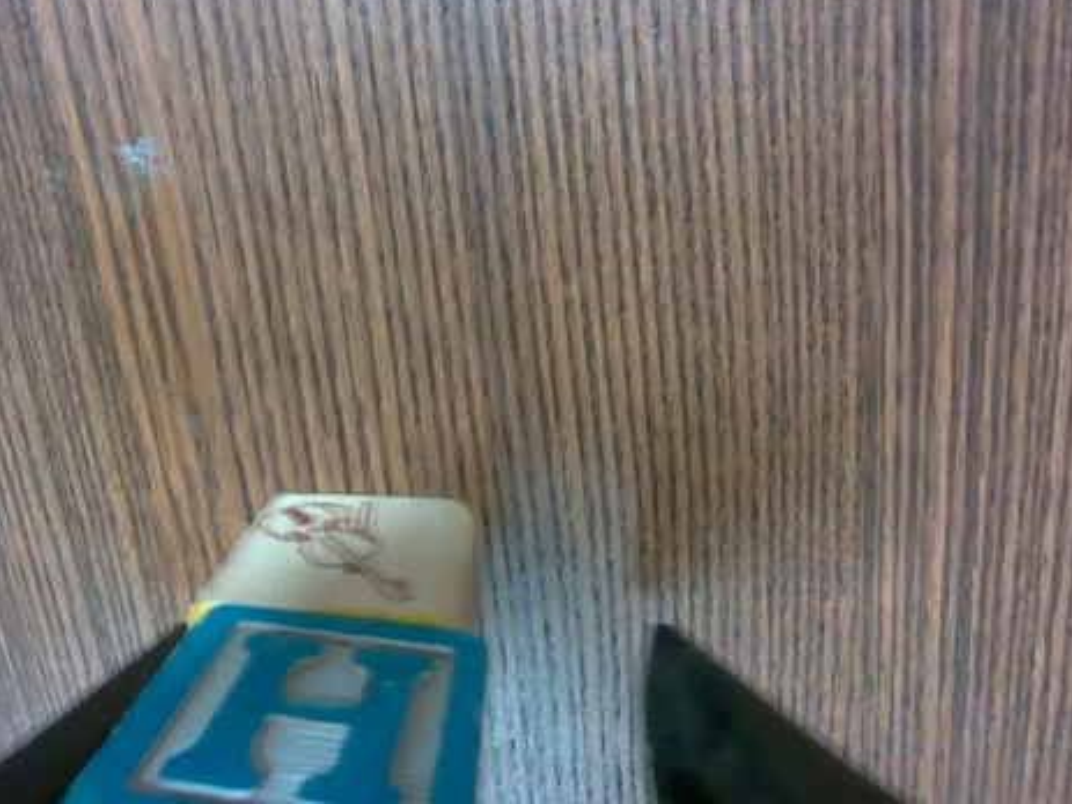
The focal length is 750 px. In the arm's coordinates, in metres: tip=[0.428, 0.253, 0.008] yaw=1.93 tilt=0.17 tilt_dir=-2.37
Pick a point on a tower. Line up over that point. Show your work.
Tower: pixel (325, 578)
Going straight down, the gripper lands at: (437, 577)
Offset right in the image: about -0.012 m
Offset up in the image: about 0.014 m
Image right, in the arm's axes = (cos(yaw), sin(yaw)) = (cos(1.93), sin(1.93)) = (-0.352, 0.936)
Image up, in the arm's axes = (-sin(yaw), cos(yaw)) = (-0.936, -0.352)
Move = offset right * image right + offset up * image up = -0.012 * (-0.352, 0.936) + 0.014 * (-0.936, -0.352) = (-0.009, -0.016) m
New position = tip + move = (0.428, 0.253) + (-0.009, -0.016) = (0.419, 0.237) m
Distance to move = sqrt((-0.009)^2 + (-0.016)^2) = 0.018 m
Lined up to begin with (within 0.02 m)? 0.018 < 0.02, so yes
